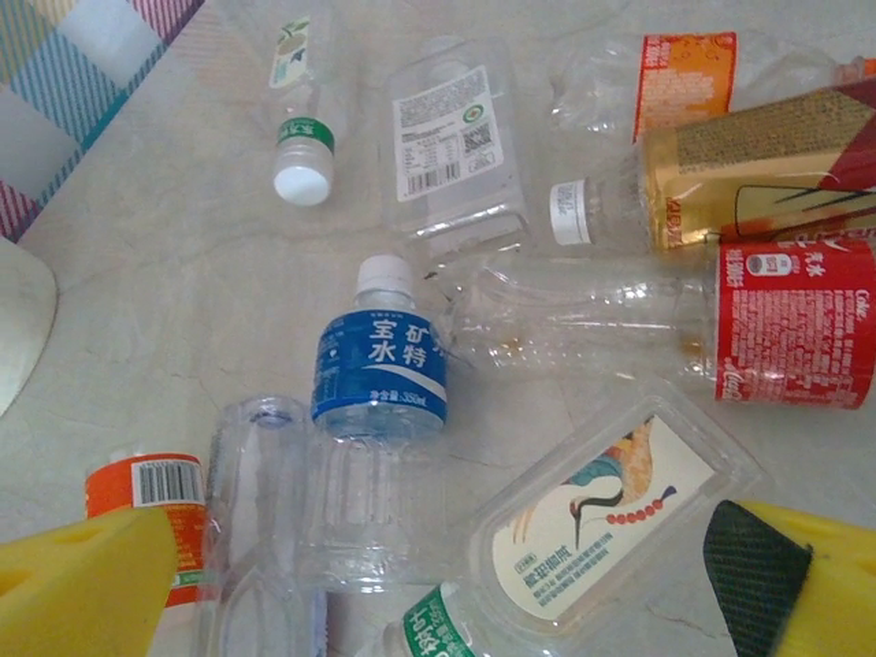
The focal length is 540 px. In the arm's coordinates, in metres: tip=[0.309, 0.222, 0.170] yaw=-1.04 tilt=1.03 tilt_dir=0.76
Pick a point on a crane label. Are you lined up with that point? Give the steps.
Crane label: at (602, 526)
Going straight down, the gripper lands at: (551, 582)
Gap right in the image ≈ 0.019 m
Gap up in the image ≈ 0.017 m
Image right, in the arm's axes = (cos(yaw), sin(yaw)) = (cos(-1.04), sin(-1.04)) = (0.506, -0.862)
Image up, in the arm's axes = (-sin(yaw), cos(yaw)) = (0.862, 0.506)
Move = gap right * image right + gap up * image up = 0.019 * (0.506, -0.862) + 0.017 * (0.862, 0.506) = (0.024, -0.008) m
Goal = tip + move = (0.309, 0.222) + (0.024, -0.008) = (0.333, 0.214) m
Length of the move = sqrt(0.024^2 + (-0.008)^2) = 0.025 m
Lined up (within 0.02 m)? 0.025 >= 0.02, so no
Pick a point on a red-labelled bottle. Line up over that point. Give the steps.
Red-labelled bottle: at (794, 322)
Going straight down, the gripper lands at: (551, 582)
Gap right in the image ≈ 0.092 m
Gap up in the image ≈ 0.075 m
Image right, in the arm's axes = (cos(yaw), sin(yaw)) = (cos(-1.04), sin(-1.04)) = (0.506, -0.862)
Image up, in the arm's axes = (-sin(yaw), cos(yaw)) = (0.862, 0.506)
Move = gap right * image right + gap up * image up = 0.092 * (0.506, -0.862) + 0.075 * (0.862, 0.506) = (0.111, -0.041) m
Goal = tip + move = (0.309, 0.222) + (0.111, -0.041) = (0.420, 0.181) m
Length of the move = sqrt(0.111^2 + (-0.041)^2) = 0.118 m
Already lined up (within 0.02 m)? 0.118 >= 0.02, so no
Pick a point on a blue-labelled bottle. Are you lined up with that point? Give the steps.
Blue-labelled bottle: at (379, 362)
Going straight down, the gripper lands at: (551, 582)
Gap right in the image ≈ -0.064 m
Gap up in the image ≈ 0.091 m
Image right, in the arm's axes = (cos(yaw), sin(yaw)) = (cos(-1.04), sin(-1.04)) = (0.506, -0.862)
Image up, in the arm's axes = (-sin(yaw), cos(yaw)) = (0.862, 0.506)
Move = gap right * image right + gap up * image up = -0.064 * (0.506, -0.862) + 0.091 * (0.862, 0.506) = (0.046, 0.101) m
Goal = tip + move = (0.309, 0.222) + (0.046, 0.101) = (0.355, 0.323) m
Length of the move = sqrt(0.046^2 + 0.101^2) = 0.111 m
Lined up (within 0.02 m)? 0.111 >= 0.02, so no
